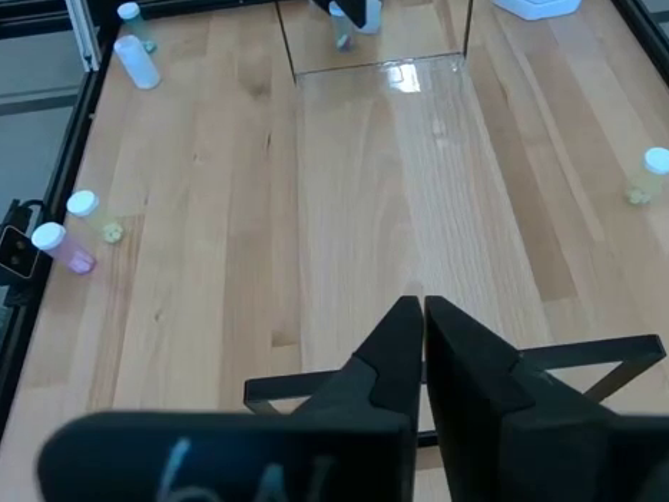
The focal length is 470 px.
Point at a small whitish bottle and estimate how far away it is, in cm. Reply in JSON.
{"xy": [659, 159], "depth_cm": 42.1}
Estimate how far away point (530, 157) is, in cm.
51.1
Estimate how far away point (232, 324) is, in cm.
43.2
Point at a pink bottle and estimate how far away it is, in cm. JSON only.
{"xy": [52, 241], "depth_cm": 42.8}
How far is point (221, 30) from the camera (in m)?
0.680
